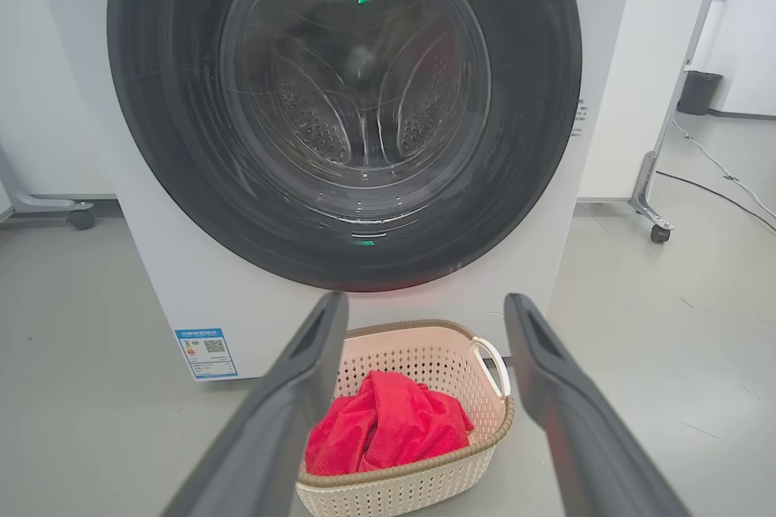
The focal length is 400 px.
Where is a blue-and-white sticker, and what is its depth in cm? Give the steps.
Location: (202, 342)
Opposite edges: (187, 360), (227, 345)
Span in the image = sqrt((227 - 187)^2 + (360 - 345)^2) = 43 px
Real span: about 6.5 cm
Depth = focal length * real span / span in the image = 400 * 6.5 / 43 = 60.5 cm
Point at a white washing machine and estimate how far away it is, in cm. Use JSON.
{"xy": [341, 100], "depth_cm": 46.5}
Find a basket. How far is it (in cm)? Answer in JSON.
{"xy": [427, 350], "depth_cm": 58.0}
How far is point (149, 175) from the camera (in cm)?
42.9
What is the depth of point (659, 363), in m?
0.72
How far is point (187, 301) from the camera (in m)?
0.52
